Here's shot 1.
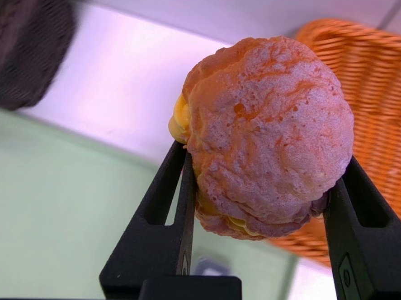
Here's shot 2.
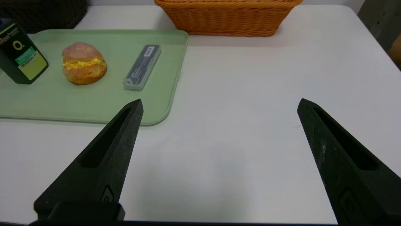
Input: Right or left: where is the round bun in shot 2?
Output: left
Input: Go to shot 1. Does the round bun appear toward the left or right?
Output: right
